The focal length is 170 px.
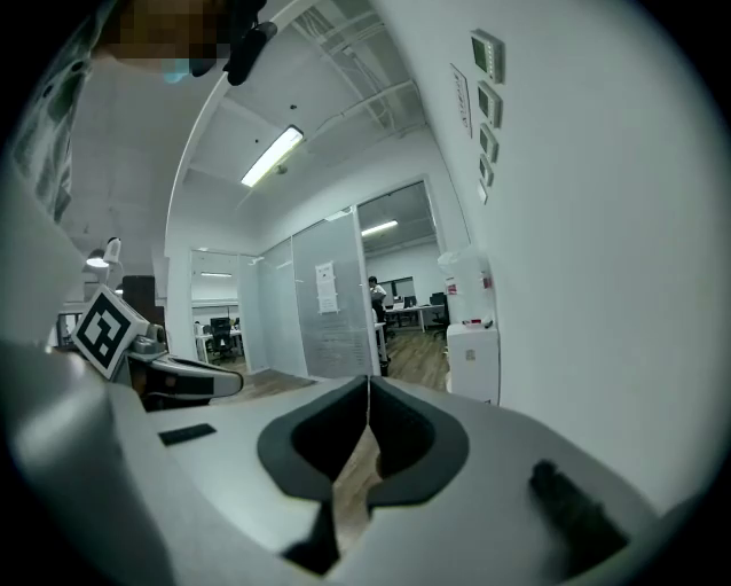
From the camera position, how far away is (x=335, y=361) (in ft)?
7.579

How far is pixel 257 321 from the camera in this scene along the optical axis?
319.7 centimetres

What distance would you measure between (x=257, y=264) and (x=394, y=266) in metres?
3.780

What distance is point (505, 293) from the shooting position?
59.8 centimetres

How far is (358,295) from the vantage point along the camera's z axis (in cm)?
210.9

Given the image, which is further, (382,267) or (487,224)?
(382,267)

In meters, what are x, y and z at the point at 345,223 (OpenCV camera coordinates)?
(-0.269, -0.931, 2.205)

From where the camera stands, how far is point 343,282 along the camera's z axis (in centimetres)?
222.0

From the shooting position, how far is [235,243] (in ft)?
9.670

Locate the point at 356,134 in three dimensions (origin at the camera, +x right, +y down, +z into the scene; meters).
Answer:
(-0.133, -2.192, 1.906)

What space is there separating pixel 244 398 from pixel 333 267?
2.213m

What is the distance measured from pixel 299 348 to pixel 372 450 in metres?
2.012

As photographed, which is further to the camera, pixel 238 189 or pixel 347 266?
pixel 238 189

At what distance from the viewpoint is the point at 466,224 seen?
1287 millimetres

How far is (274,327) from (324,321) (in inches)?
52.50

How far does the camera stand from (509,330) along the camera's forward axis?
0.597 m

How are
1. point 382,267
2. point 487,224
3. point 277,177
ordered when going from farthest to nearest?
point 382,267, point 277,177, point 487,224
